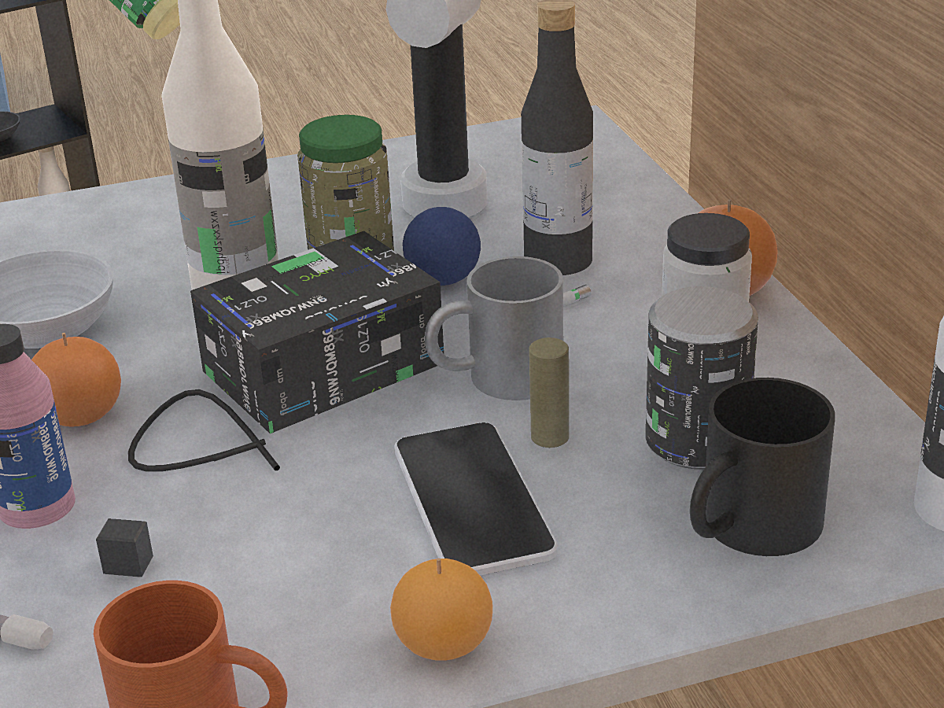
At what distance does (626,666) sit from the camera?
902 millimetres

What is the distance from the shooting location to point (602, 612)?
3.094ft

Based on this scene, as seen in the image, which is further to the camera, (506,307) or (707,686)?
(707,686)

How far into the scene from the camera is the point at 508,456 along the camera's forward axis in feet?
3.519

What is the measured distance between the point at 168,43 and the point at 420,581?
3.398 metres

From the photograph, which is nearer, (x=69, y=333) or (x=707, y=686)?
(x=69, y=333)

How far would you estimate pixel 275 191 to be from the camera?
1474 mm

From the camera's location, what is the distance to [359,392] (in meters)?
1.156

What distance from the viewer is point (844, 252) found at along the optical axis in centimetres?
141.2

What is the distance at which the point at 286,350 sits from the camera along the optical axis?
43.22 inches

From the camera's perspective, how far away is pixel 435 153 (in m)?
1.380

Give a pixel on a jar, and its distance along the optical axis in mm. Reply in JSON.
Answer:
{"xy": [344, 180], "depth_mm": 1239}

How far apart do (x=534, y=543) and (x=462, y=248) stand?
350 mm

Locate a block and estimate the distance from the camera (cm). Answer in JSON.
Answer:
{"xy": [124, 547], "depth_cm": 97.5}

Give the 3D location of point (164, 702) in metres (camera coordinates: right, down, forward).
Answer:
(-0.165, 0.188, 0.817)

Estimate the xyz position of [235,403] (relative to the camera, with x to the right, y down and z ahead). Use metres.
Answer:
(-0.180, 0.038, 1.159)

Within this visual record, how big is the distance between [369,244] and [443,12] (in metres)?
0.226

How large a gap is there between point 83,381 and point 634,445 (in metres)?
0.402

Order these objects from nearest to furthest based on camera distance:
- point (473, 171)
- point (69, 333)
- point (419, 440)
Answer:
point (419, 440) → point (69, 333) → point (473, 171)
